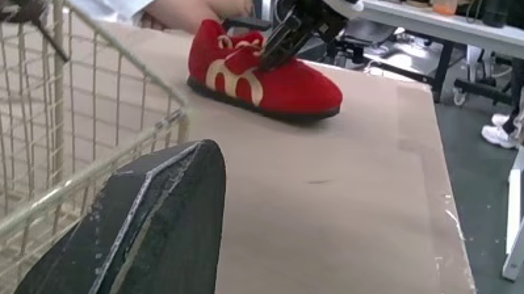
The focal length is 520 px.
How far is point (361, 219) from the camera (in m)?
0.369
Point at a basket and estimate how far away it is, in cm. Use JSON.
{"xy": [61, 124], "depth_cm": 27.4}
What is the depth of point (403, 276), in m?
0.321
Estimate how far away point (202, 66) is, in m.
0.498
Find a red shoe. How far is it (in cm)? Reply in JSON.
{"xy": [290, 91], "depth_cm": 47.7}
